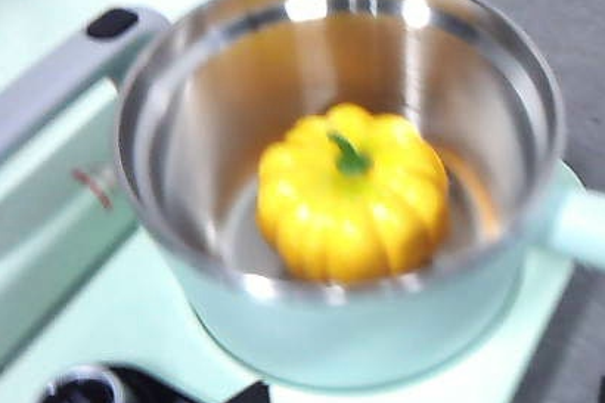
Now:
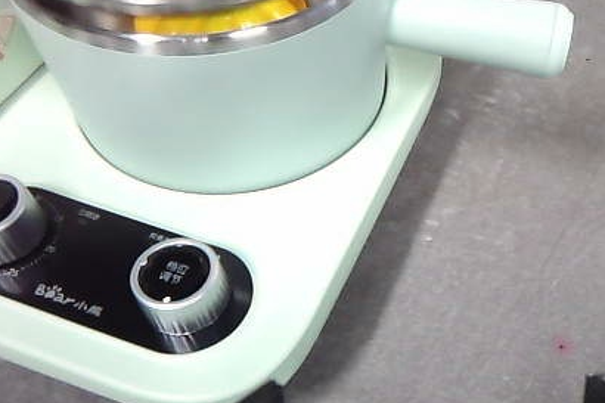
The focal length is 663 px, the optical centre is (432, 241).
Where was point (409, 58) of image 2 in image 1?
hidden
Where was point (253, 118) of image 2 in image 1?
[379, 346]
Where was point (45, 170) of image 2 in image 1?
[145, 346]
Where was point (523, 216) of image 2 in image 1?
out of view
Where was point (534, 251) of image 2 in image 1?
out of view
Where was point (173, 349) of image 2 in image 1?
out of view
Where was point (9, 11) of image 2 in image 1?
hidden
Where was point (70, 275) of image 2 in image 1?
out of view
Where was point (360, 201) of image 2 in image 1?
out of view
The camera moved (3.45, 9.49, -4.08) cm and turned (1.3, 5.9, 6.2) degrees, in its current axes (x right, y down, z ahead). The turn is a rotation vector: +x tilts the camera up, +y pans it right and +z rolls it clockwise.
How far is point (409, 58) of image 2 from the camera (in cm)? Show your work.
Match in image 1: hidden, so can't triangulate
Estimated depth ≈ 36.5 cm
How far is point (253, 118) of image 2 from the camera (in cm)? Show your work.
Match in image 1: (379, 346)
Lens distortion: small
With the camera's turn undone = (379, 346) rotated by (-1.3, -5.9, -6.2) degrees = (322, 372)
Disparity in y = 372 − 118 = 254 px
Pixels from centre = 372 − 241 = 131 px
Depth = (focal length × move down − pixels from centre × move ahead) ÷ disparity = (663 × 9.49 − 131 × (-4.08)) ÷ 254 = (6291.87 − (-534.48)) ÷ 254 = 6826.35 ÷ 254 = 26.9 cm
